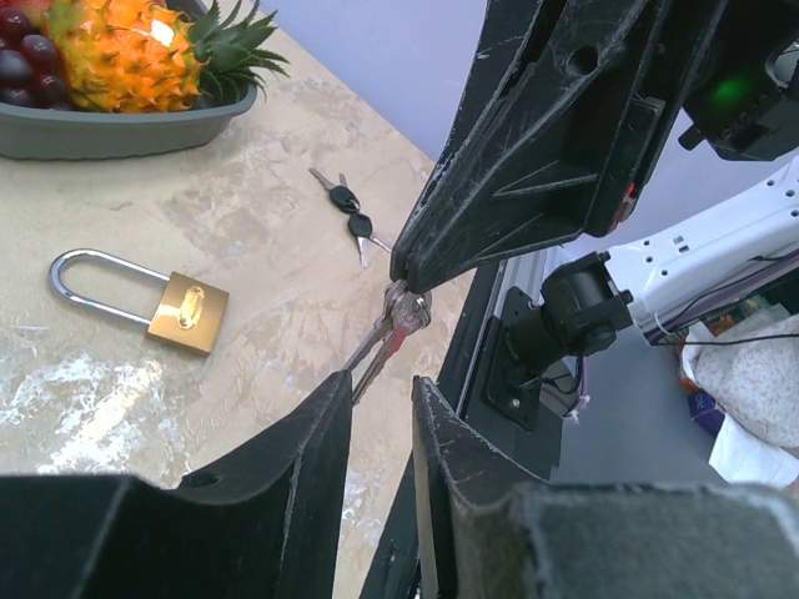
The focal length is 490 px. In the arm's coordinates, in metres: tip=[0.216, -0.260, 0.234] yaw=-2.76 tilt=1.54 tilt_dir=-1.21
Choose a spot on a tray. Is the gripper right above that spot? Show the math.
Tray: pixel (125, 129)
Going straight down, the gripper lands at: (196, 542)
Error right in the image ≈ -0.135 m
Error up in the image ≈ 0.256 m
Image right, in the arm's axes = (cos(yaw), sin(yaw)) = (cos(-2.76), sin(-2.76)) = (-0.928, -0.372)
Image up, in the arm's axes = (-sin(yaw), cos(yaw)) = (0.372, -0.928)
Move = error right * image right + error up * image up = -0.135 * (-0.928, -0.372) + 0.256 * (0.372, -0.928) = (0.221, -0.187) m
Goal = tip + move = (0.216, -0.260) + (0.221, -0.187) = (0.437, -0.447) m
Length of the move = sqrt(0.221^2 + (-0.187)^2) = 0.289 m
Lined up (within 0.02 m)? 0.289 >= 0.02, so no
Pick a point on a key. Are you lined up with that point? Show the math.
Key: pixel (402, 312)
Going straight down, the gripper lands at: (196, 542)
Error right in the image ≈ -0.001 m
Error up in the image ≈ 0.017 m
Image right, in the arm's axes = (cos(yaw), sin(yaw)) = (cos(-2.76), sin(-2.76)) = (-0.928, -0.372)
Image up, in the arm's axes = (-sin(yaw), cos(yaw)) = (0.372, -0.928)
Move = error right * image right + error up * image up = -0.001 * (-0.928, -0.372) + 0.017 * (0.372, -0.928) = (0.007, -0.015) m
Goal = tip + move = (0.216, -0.260) + (0.007, -0.015) = (0.223, -0.275) m
Length of the move = sqrt(0.007^2 + (-0.015)^2) = 0.017 m
Lined up (within 0.02 m)? 0.017 < 0.02, so yes
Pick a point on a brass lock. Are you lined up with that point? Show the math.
Brass lock: pixel (175, 310)
Going straight down, the gripper lands at: (196, 542)
Error right in the image ≈ -0.057 m
Error up in the image ≈ 0.145 m
Image right, in the arm's axes = (cos(yaw), sin(yaw)) = (cos(-2.76), sin(-2.76)) = (-0.928, -0.372)
Image up, in the arm's axes = (-sin(yaw), cos(yaw)) = (0.372, -0.928)
Move = error right * image right + error up * image up = -0.057 * (-0.928, -0.372) + 0.145 * (0.372, -0.928) = (0.107, -0.113) m
Goal = tip + move = (0.216, -0.260) + (0.107, -0.113) = (0.323, -0.373) m
Length of the move = sqrt(0.107^2 + (-0.113)^2) = 0.156 m
Lined up (within 0.02 m)? 0.156 >= 0.02, so no
